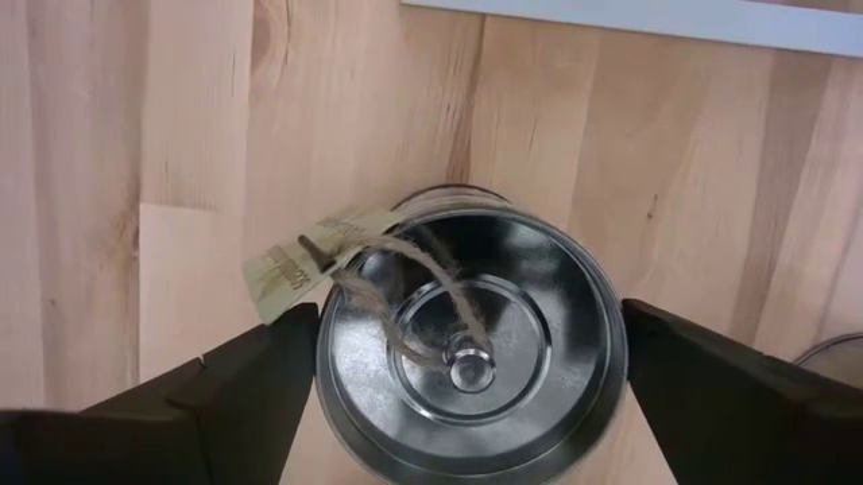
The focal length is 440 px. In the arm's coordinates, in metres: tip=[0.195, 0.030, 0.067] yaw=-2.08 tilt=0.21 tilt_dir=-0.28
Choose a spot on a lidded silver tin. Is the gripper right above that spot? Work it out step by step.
Lidded silver tin: pixel (472, 352)
Going straight down, the gripper lands at: (471, 320)
Offset right in the picture ≈ -0.001 m
Offset up in the picture ≈ -0.005 m
Picture right, in the arm's axes = (cos(yaw), sin(yaw)) = (cos(-2.08), sin(-2.08)) = (-0.487, -0.873)
Picture up, in the arm's axes = (-sin(yaw), cos(yaw)) = (0.873, -0.487)
Move = offset right × picture right + offset up × picture up = -0.001 × (-0.487, -0.873) + (-0.005) × (0.873, -0.487) = (-0.004, 0.003) m
New position = tip + move = (0.195, 0.030) + (-0.004, 0.003) = (0.191, 0.033) m
Length of the move = √((-0.004)² + 0.003²) = 0.005 m
Lined up (within 0.02 m)? 0.005 < 0.02, so yes
